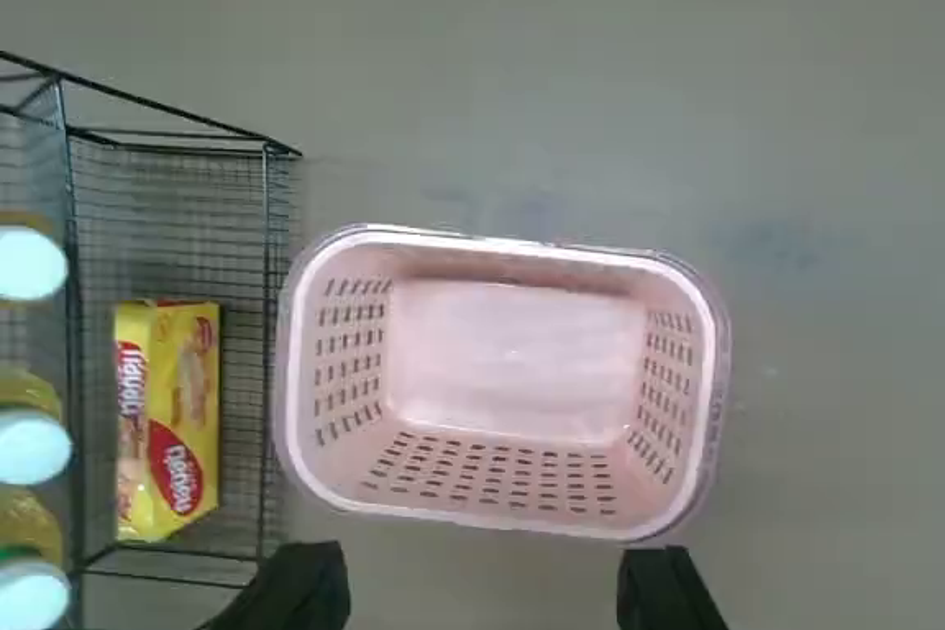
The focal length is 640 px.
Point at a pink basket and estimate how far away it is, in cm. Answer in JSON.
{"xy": [471, 381], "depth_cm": 59.2}
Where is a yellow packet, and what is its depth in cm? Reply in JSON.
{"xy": [166, 351], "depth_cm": 52.6}
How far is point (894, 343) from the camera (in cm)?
57.9
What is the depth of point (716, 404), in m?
0.42
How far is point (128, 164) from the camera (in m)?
0.59
